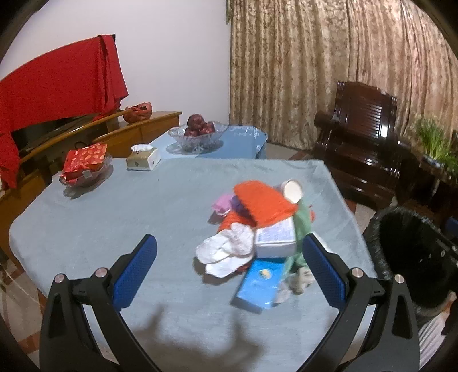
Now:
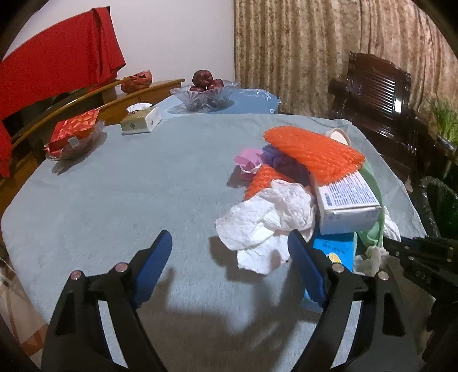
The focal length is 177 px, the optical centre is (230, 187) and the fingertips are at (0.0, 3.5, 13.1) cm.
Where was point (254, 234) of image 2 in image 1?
[215, 255]
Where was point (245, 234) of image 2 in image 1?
[210, 255]
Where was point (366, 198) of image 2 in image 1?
[286, 237]
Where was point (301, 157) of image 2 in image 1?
[249, 209]
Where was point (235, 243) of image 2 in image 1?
[205, 260]
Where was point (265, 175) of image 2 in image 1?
[229, 219]
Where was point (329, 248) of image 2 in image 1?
[264, 266]
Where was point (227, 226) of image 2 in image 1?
[202, 250]
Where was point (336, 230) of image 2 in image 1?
[267, 255]
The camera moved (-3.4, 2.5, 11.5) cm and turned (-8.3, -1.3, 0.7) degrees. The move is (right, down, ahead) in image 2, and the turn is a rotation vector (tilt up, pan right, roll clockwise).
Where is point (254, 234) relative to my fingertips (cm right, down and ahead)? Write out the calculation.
Same point in image 1: (215, 255)
Lens distortion: small
With the camera's turn undone = (215, 255) rotated by (8.3, 1.3, -0.7) degrees = (220, 227)
Shift in x = 220 - 254 = -34 px
Pixels from centre = 220 - 230 = -10 px
Depth = (focal length * move right - pixels from centre * move ahead) / shift = (177 * (-3.4) - (-10) * 11.5) / (-34) = (-601.8 - (-115)) / (-34) = -486.8 / (-34) = 14.3 cm
Right of the camera = (x - centre x) * depth / focal length = (254 - 230) * 14.3 / 177 = 1.9 cm
Down from the camera = (y - centre y) * depth / focal length = (234 - 187) * 14.3 / 177 = 3.8 cm
From the fingertips = (right, down, depth) - fingertips = (1.9, 3.8, 14.3) - (0.0, 3.5, 13.1) = (1.9, 0.3, 1.2) cm
Would closing now pinch that exact spot? maybe
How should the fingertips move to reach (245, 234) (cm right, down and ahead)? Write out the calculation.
Same point in image 1: (210, 255)
Lens distortion: small
With the camera's turn undone = (210, 255) rotated by (8.3, 1.3, -0.7) degrees = (215, 227)
Shift in x = 215 - 245 = -30 px
Pixels from centre = 215 - 230 = -15 px
Depth = (focal length * move right - pixels from centre * move ahead) / shift = (177 * (-3.4) - (-15) * 11.5) / (-30) = (-601.8 - (-172.5)) / (-30) = -429.3 / (-30) = 14.3 cm
Right of the camera = (x - centre x) * depth / focal length = (245 - 230) * 14.3 / 177 = 1.2 cm
Down from the camera = (y - centre y) * depth / focal length = (234 - 187) * 14.3 / 177 = 3.8 cm
From the fingertips = (right, down, depth) - fingertips = (1.2, 3.8, 14.3) - (0.0, 3.5, 13.1) = (1.2, 0.3, 1.2) cm
Would closing now pinch that exact spot? maybe
